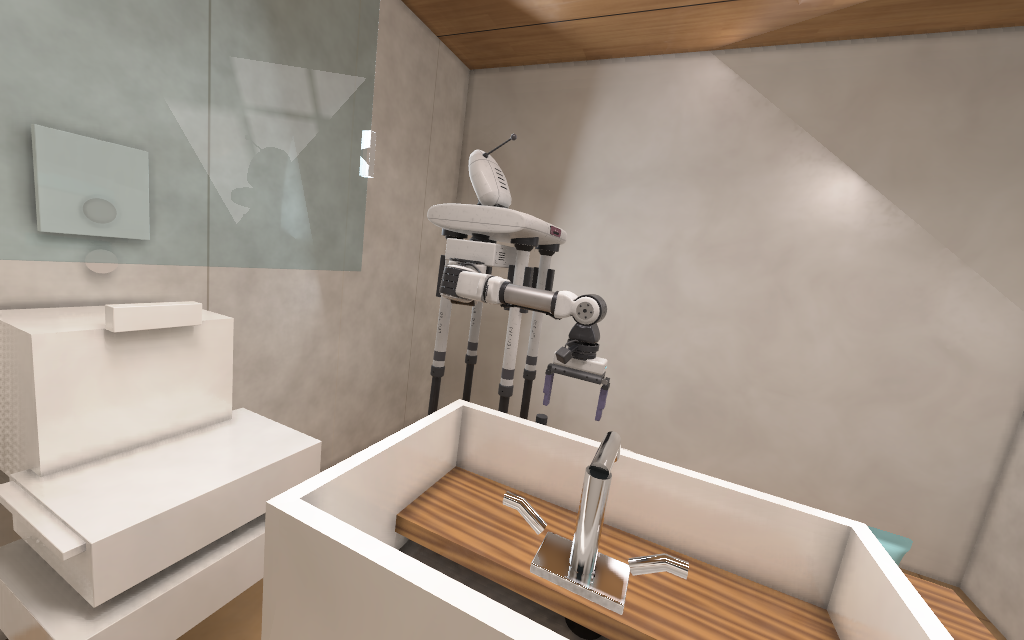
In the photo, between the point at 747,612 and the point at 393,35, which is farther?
the point at 393,35

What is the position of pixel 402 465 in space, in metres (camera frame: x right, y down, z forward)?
(-0.199, 0.264, 0.690)

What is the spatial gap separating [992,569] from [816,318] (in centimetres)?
125.2

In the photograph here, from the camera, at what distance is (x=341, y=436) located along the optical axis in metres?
2.105

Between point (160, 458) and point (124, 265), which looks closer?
point (160, 458)

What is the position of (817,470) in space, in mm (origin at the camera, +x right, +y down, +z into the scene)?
(1589, 783, 1979)

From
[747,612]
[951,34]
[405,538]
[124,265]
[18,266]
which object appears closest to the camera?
[747,612]

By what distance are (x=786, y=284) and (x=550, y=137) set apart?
1.573 metres

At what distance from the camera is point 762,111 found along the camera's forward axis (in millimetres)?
1934

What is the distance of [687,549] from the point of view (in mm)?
696

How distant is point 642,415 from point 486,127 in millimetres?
2117

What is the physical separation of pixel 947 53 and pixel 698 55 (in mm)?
1004

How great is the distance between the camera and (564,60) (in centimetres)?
228.5

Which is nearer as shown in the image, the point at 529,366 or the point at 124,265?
the point at 124,265

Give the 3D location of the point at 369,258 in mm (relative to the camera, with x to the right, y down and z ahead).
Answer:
(-769, -332, 2053)

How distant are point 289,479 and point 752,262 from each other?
2.249m

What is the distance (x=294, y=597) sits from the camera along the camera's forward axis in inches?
18.62

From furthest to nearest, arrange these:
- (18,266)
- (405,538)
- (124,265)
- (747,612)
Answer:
1. (124,265)
2. (18,266)
3. (405,538)
4. (747,612)

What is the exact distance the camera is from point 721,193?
2038 mm

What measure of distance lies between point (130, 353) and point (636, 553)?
1.262 metres

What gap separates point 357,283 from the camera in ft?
6.589

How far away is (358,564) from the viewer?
0.421m

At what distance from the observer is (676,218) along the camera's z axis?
213.7cm
